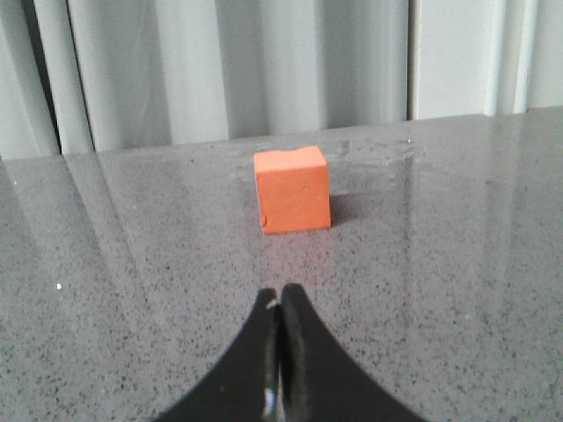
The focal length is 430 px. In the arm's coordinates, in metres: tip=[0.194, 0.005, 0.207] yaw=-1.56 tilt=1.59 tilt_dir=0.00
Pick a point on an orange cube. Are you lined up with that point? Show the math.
Orange cube: pixel (292, 178)
Going straight down, the gripper lands: below the image
Error right in the image ≈ 0.004 m
Error up in the image ≈ 0.242 m
Image right, in the arm's axes = (cos(yaw), sin(yaw)) = (cos(-1.56), sin(-1.56)) = (0.011, -1.000)
Image up, in the arm's axes = (-sin(yaw), cos(yaw)) = (1.000, 0.011)
Move = error right × image right + error up × image up = 0.004 × (0.011, -1.000) + 0.242 × (1.000, 0.011) = (0.242, -0.001) m
Target = tip + move = (0.194, 0.005) + (0.242, -0.001) = (0.436, 0.004) m
Distance to move = √(0.242² + (-0.001)²) = 0.242 m
Lined up (within 0.02 m)? 0.242 ≥ 0.02, so no
